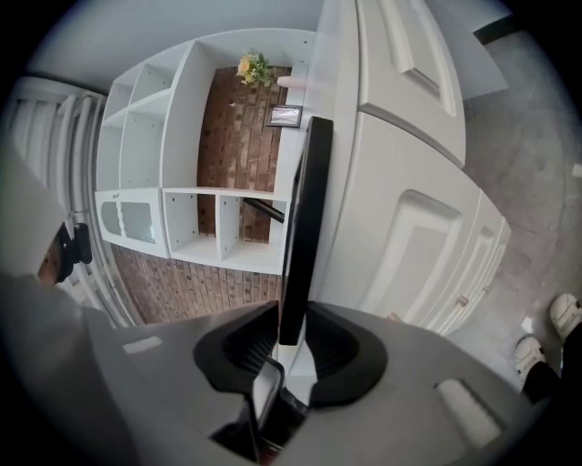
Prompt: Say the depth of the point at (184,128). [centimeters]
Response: Its depth is about 40.8 centimeters.

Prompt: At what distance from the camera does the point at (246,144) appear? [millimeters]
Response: It's roughly 620 millimeters from the lens.

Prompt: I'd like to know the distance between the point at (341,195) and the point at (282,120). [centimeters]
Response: 64.4 centimeters or so.

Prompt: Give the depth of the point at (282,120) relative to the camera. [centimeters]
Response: Its depth is about 51.0 centimeters.

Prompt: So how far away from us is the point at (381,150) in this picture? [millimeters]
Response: The depth is 76 millimeters.

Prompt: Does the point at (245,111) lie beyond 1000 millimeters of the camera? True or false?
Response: False

